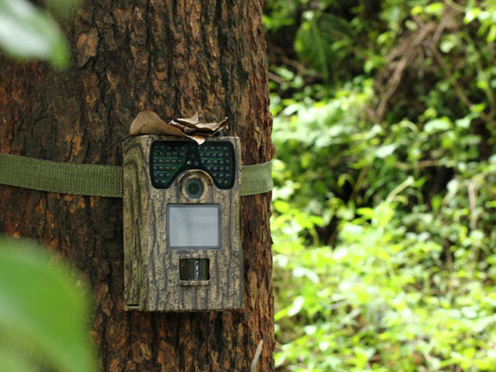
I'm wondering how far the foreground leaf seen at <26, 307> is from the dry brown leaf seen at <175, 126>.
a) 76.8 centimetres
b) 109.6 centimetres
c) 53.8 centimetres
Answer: c
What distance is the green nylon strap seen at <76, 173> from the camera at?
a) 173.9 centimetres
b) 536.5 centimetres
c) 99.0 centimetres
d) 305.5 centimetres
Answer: c
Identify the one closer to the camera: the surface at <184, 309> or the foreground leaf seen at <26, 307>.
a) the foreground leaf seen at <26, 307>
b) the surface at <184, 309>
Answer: a
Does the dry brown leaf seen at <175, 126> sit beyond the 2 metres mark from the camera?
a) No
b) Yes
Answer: a
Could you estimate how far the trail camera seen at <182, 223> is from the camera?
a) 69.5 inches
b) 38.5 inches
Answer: b
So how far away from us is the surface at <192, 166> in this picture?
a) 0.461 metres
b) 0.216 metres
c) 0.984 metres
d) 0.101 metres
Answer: c
